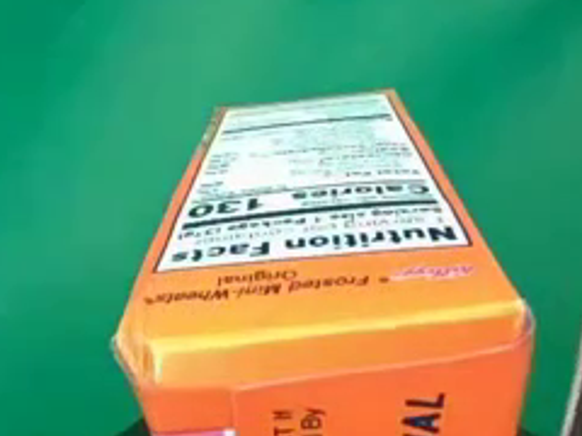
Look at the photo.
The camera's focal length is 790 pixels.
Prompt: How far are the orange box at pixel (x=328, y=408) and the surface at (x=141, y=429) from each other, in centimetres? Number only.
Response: 2.7

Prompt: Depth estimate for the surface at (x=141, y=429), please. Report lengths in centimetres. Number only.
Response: 8.9

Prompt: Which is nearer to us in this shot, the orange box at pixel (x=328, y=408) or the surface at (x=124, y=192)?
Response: orange box at pixel (x=328, y=408)

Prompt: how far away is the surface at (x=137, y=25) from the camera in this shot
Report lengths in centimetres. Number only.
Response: 32.4

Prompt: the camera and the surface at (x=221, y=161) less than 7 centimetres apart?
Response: no

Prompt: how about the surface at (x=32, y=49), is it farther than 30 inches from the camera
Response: no

